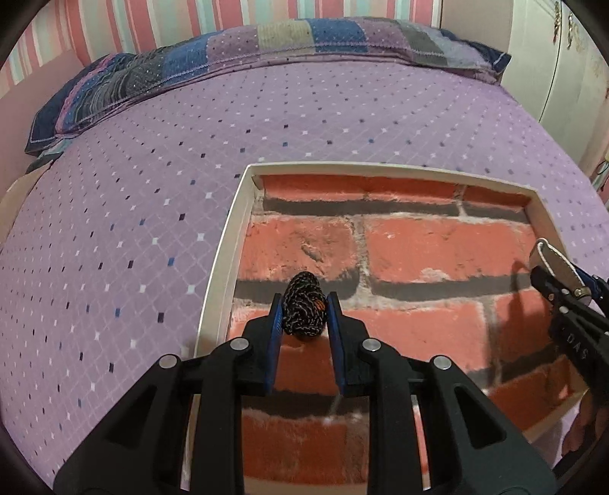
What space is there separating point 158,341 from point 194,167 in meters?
0.205

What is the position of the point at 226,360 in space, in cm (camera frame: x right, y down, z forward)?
(-2.4, 3.6, 6.3)

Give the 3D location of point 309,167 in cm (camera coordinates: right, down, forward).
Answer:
(0.5, -6.6, 19.8)

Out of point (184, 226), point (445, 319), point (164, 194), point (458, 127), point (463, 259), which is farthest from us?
point (458, 127)

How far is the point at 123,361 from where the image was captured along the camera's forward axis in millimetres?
133

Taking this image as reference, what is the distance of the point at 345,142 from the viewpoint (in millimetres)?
268

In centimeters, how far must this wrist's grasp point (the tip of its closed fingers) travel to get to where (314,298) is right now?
2.0

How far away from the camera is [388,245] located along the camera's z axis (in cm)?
18.3

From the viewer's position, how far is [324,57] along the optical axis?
21.19 inches

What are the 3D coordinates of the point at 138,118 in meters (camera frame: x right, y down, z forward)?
(-0.426, -0.319, 0.431)

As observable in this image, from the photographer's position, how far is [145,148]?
315 mm

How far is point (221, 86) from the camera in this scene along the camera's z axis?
46.8cm

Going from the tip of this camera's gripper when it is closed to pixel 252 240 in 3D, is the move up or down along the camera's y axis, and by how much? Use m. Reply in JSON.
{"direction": "up", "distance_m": 0.037}

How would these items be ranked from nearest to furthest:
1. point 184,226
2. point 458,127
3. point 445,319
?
point 445,319 < point 184,226 < point 458,127

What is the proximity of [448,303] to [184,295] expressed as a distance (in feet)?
0.677

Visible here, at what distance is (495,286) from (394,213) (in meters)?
0.117

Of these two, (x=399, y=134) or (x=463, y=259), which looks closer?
(x=463, y=259)

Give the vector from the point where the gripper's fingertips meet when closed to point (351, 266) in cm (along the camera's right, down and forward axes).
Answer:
(3.6, -1.7, 4.5)

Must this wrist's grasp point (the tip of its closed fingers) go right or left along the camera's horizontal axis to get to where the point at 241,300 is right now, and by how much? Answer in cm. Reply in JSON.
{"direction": "left", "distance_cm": 4.5}

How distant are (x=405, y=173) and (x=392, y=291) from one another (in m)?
0.107

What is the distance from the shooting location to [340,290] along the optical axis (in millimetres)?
165

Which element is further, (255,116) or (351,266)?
(255,116)

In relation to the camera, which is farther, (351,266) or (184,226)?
(184,226)

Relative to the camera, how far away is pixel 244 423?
0.377ft

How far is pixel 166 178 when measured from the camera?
0.830ft

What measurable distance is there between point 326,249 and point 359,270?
3.1cm

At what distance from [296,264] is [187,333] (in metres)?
0.100
